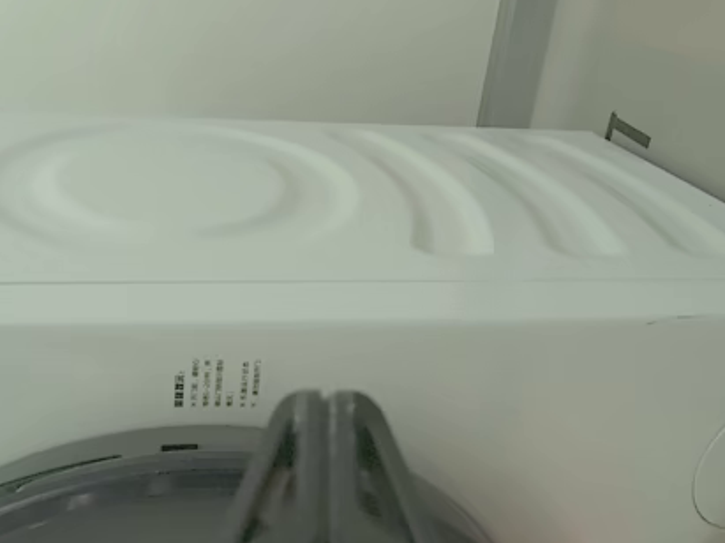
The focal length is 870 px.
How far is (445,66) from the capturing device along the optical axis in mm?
997

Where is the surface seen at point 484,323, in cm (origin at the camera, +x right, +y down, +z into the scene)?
(6.2, 2.7, 46.1)

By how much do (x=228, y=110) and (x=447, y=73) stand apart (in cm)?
24.3

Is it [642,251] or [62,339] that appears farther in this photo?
[642,251]

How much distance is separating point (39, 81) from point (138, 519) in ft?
2.088

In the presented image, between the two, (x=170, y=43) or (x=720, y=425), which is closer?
(x=720, y=425)

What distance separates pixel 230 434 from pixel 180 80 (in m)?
0.597

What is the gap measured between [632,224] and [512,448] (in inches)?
7.77

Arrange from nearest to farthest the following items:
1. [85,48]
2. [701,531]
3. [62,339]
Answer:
[62,339] < [701,531] < [85,48]

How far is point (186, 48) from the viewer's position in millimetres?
936

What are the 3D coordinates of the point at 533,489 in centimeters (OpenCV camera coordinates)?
(9.9, 12.7, 50.6)

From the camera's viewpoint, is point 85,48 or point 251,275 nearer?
point 251,275

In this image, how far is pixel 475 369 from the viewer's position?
469 mm

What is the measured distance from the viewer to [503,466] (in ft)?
1.629

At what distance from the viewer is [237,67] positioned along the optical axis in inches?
37.56

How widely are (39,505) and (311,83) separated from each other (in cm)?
66.6

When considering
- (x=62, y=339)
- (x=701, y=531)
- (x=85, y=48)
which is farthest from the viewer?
(x=85, y=48)

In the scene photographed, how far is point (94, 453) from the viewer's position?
433 mm

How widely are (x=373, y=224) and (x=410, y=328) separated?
0.395ft

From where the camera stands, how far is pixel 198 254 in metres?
0.486

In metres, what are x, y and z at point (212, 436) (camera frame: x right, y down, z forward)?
(-0.077, 0.082, 0.430)

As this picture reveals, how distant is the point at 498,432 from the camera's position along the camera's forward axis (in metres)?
0.487

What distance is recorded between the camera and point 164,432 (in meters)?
0.439
